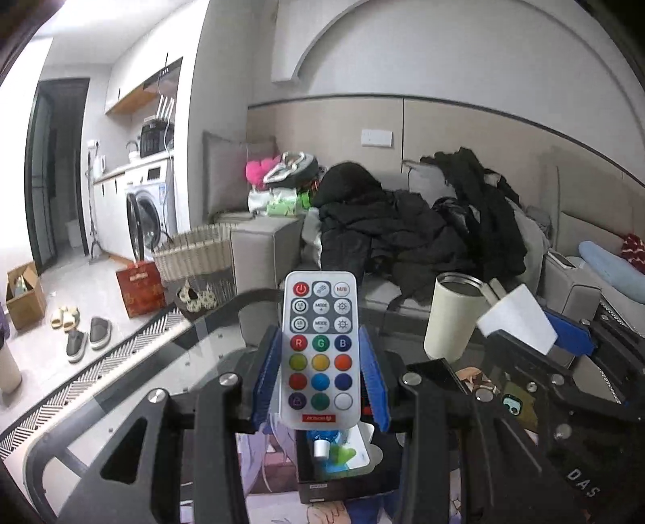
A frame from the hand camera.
Query: How far back from the lens is the spot at pixel x=255, y=88? A rough figure will do.
Result: 53 in
Query: What's the range from the camera to the spot at pixel x=416, y=327? A rough figure will do.
Result: 18 in
Query: camera to the spot at pixel x=317, y=154 distance pls
A rough figure will do.
Result: 54 in
Query: Say the depth of the spot at pixel x=506, y=276. A rough figure will do.
Result: 24 in
Query: Kindly provide the distance between the spot at pixel x=416, y=327 and the spot at pixel x=213, y=206. A rough figure will do.
Result: 48 in
Query: Check whether the distance from the camera to the spot at pixel x=123, y=381 exceeds 6 in.
Result: yes
Query: In the actual world, the spot at pixel x=282, y=340 is how far from the spot at pixel x=255, y=88? A rough figure will do.
Result: 73 in
Query: Compute the depth of the spot at pixel x=282, y=340 in camera coordinates. A rough figure will do.
Result: 5 in
